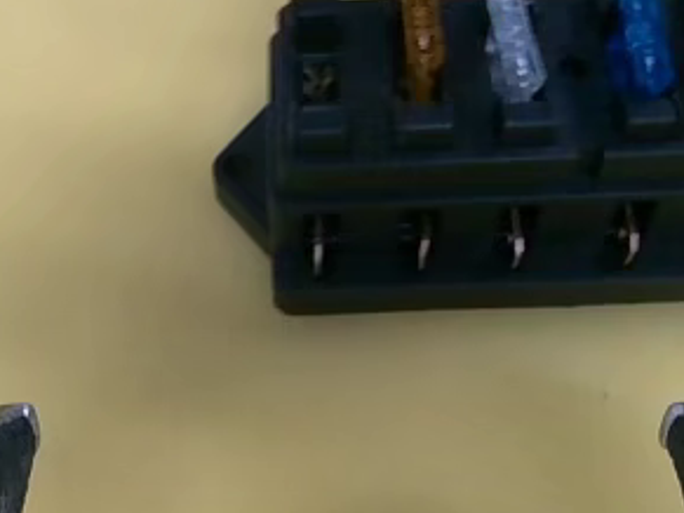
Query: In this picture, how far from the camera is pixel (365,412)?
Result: 0.150m
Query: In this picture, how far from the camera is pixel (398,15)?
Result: 0.152m
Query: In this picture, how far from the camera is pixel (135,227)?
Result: 0.170m
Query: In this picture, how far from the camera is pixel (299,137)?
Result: 0.138m
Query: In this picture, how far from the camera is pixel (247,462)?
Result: 0.144m
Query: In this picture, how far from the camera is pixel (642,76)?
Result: 0.139m
